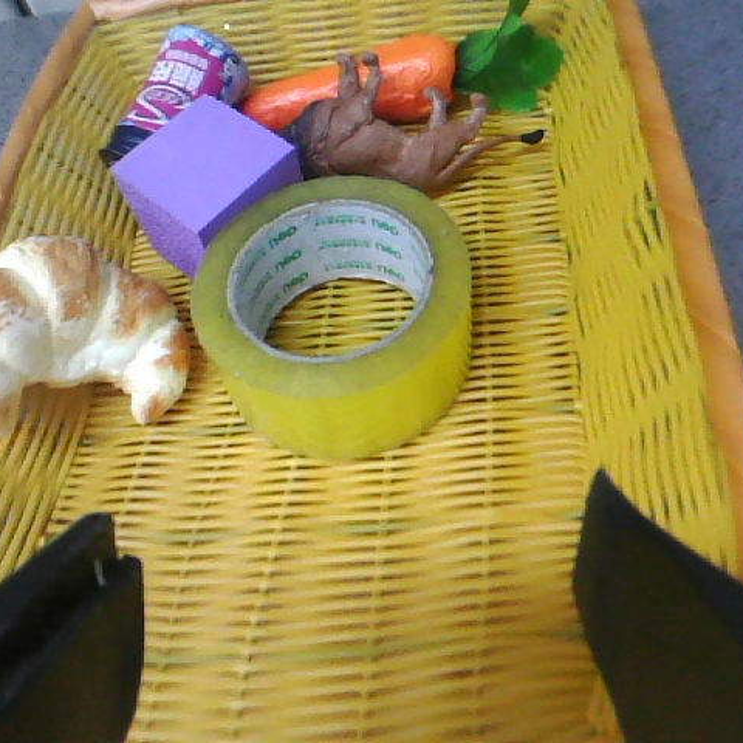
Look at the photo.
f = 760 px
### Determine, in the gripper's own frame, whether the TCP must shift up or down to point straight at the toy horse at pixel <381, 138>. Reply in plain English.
For pointing at the toy horse at pixel <381, 138>, the required vertical shift in the tool frame is up.

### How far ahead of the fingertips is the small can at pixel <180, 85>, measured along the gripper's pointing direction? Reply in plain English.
0.290 m from the fingertips.

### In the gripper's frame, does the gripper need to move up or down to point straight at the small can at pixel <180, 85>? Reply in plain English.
In the tool frame, the vertical direction toward the small can at pixel <180, 85> is up.

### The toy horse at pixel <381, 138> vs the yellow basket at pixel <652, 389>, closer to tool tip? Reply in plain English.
Pretty sure it's the yellow basket.

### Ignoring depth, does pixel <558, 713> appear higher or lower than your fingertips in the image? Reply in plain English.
In the image, pixel <558, 713> appears lower than the fingertips.

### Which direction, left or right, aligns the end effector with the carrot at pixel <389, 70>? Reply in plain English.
For the carrot at pixel <389, 70>, it's right.

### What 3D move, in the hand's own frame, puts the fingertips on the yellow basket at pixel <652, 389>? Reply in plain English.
Shift 0.100 m to the right, 0.029 m down and 0.137 m forward.

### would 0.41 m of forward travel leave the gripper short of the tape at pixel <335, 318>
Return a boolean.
false

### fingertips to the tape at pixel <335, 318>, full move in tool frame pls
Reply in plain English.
In gripper coordinates, the offset from the fingertips to the tape at pixel <335, 318> is 0.006 m to the left, 0.037 m down and 0.237 m forward.

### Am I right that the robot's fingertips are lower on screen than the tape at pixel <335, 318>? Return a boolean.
True.

